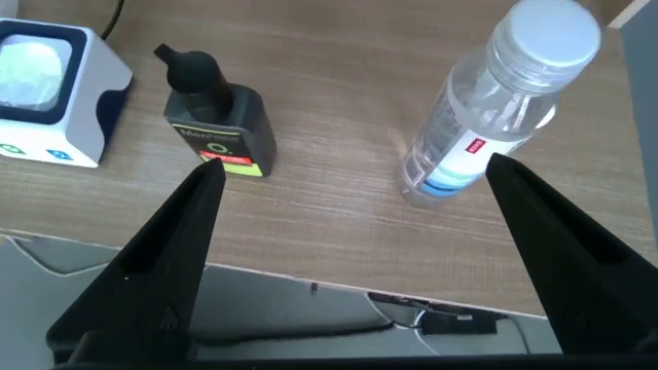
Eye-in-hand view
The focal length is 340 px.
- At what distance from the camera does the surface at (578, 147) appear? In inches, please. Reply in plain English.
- The camera depth at the surface at (578, 147) is 13.2 inches.
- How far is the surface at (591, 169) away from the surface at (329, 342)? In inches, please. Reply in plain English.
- The surface at (591, 169) and the surface at (329, 342) are 32.2 inches apart.
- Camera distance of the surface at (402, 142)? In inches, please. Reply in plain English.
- The distance between the camera and the surface at (402, 142) comes out to 13.1 inches.
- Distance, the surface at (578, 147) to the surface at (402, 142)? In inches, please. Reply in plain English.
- Between the surface at (578, 147) and the surface at (402, 142), the distance is 7.1 inches.
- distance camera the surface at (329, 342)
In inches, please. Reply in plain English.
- The camera sees the surface at (329, 342) at a depth of 37.1 inches.
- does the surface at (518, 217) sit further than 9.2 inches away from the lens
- No
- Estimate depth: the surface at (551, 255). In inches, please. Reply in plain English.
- Relative to the camera, the surface at (551, 255) sits at a depth of 3.3 inches.
